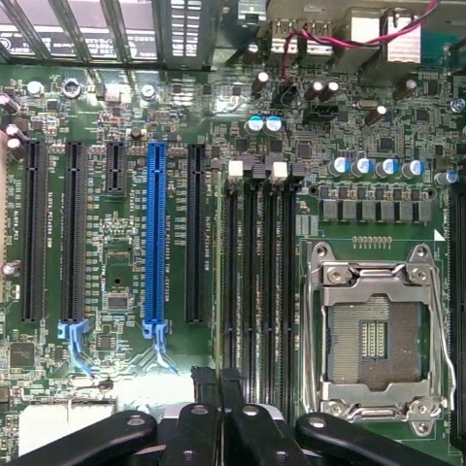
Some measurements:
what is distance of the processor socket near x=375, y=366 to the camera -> 202 mm
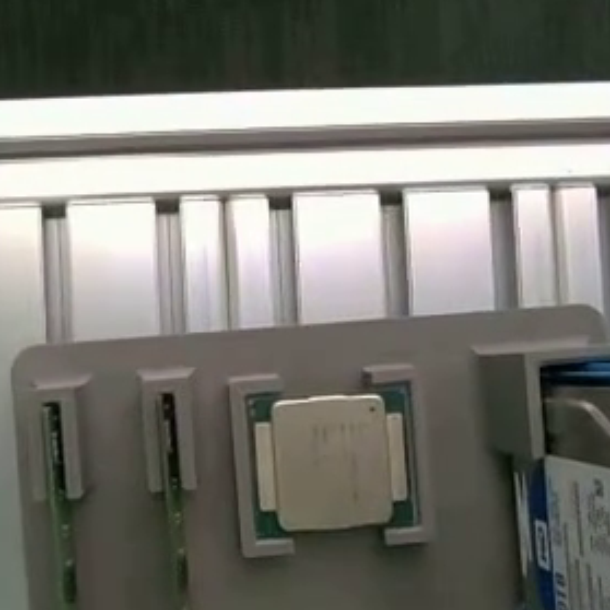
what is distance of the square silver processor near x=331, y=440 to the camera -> 282 mm
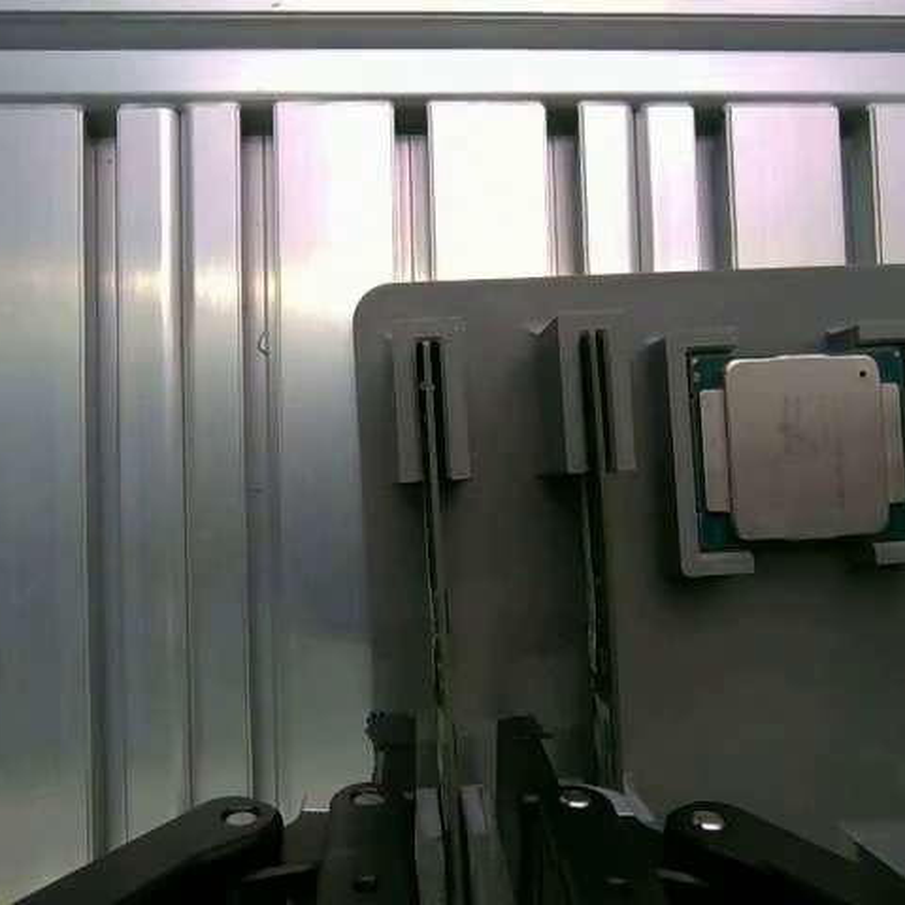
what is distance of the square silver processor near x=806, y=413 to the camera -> 173 mm
